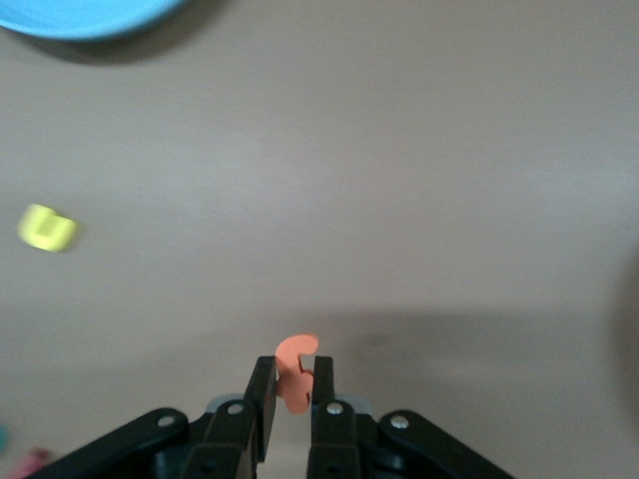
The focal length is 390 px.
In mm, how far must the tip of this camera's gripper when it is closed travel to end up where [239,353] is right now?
91

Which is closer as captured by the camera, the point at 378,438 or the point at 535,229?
the point at 378,438

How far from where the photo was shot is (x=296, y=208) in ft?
0.811

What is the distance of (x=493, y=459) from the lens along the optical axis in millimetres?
244

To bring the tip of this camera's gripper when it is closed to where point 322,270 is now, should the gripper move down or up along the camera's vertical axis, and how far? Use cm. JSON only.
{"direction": "up", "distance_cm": 4.1}

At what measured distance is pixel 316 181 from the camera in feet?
0.813

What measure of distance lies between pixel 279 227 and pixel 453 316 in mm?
125

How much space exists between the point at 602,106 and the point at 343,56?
172 mm

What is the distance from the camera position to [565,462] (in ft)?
0.800

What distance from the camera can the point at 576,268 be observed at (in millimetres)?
248

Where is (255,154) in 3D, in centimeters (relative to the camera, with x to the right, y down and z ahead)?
(-4.3, -5.6, 24.8)

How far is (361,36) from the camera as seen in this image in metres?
0.250

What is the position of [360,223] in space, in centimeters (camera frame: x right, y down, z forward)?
(2.5, -1.2, 24.7)

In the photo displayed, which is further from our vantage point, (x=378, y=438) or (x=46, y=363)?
(x=46, y=363)

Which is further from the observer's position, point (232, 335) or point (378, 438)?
point (232, 335)

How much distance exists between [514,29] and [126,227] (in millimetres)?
283

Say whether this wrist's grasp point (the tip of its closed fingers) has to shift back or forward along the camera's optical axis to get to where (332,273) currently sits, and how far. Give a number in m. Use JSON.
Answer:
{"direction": "forward", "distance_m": 0.082}

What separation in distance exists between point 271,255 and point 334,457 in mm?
165

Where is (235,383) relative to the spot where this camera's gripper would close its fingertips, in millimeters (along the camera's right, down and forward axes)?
(-44, 31, 80)

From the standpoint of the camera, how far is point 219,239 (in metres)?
0.246

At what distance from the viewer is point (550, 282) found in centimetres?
24.7

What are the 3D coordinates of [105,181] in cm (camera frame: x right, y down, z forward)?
(-13.9, -3.9, 24.6)

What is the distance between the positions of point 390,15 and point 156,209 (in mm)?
198

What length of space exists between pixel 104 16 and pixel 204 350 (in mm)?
221

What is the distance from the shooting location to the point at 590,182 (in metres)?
0.249
